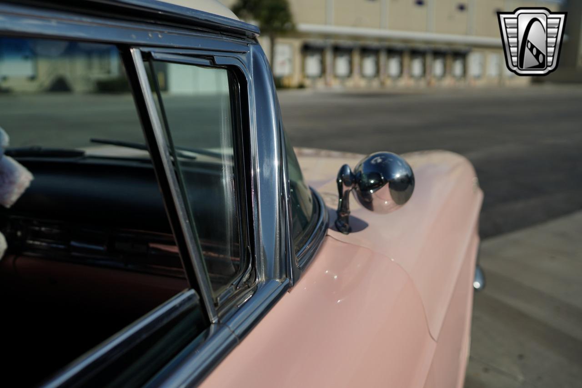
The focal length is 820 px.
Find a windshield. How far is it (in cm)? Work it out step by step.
Position in the image: (299, 201)
Edge pixels: (286, 136), (305, 243)
Size in the image = sqrt((305 - 286)^2 + (243 - 136)^2) = 109 px
Physical size: about 19.9 cm
Distance = focal length * physical size / size in the image = 820 * 19.9 / 109 = 149.7 cm
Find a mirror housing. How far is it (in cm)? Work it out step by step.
Position in the image: (374, 186)
Edge pixels: (338, 207), (409, 166)
Size in the image = sqrt((409 - 338)^2 + (207 - 166)^2) = 82 px
Physical size: about 15.3 cm
Distance = focal length * physical size / size in the image = 820 * 15.3 / 82 = 153.0 cm
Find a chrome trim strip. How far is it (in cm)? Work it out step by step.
Position in the image: (176, 190)
Edge pixels: (134, 48), (213, 321)
Size in the image = sqrt((213 - 134)^2 + (321 - 48)^2) = 284 px
Physical size: about 39.9 cm
Distance = focal length * physical size / size in the image = 820 * 39.9 / 284 = 115.2 cm
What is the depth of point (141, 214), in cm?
169.4
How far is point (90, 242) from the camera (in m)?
1.691
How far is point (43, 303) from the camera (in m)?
1.648
